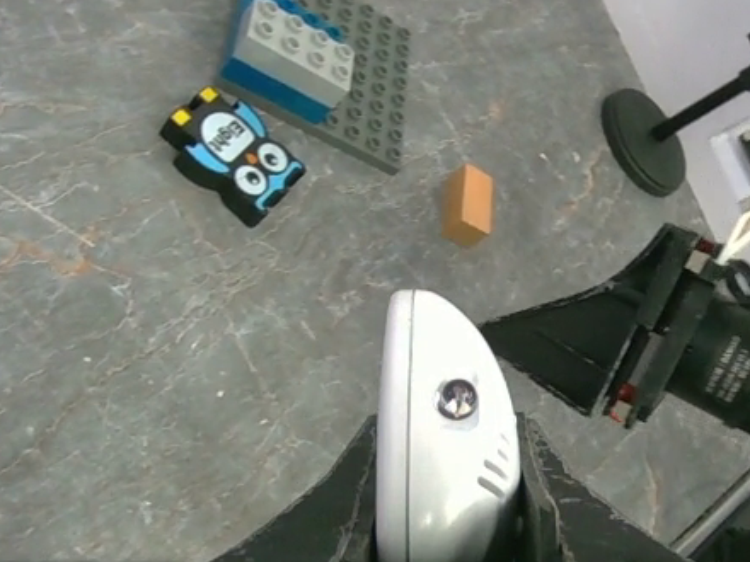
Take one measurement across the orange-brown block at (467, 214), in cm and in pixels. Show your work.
Actual size: about 5.8 cm
Edges: (467, 164), (467, 246)
Apparent size = 246 - 164 = 82 px
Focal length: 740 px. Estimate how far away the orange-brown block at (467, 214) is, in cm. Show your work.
Distance from the camera = focal length * actual size / apparent size = 740 * 5.8 / 82 = 52.3 cm
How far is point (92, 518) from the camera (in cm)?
31.0
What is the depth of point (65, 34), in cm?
37.5
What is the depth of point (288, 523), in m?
0.091
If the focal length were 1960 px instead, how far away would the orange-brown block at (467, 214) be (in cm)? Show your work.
Distance from the camera = focal length * actual size / apparent size = 1960 * 5.8 / 82 = 138.6 cm
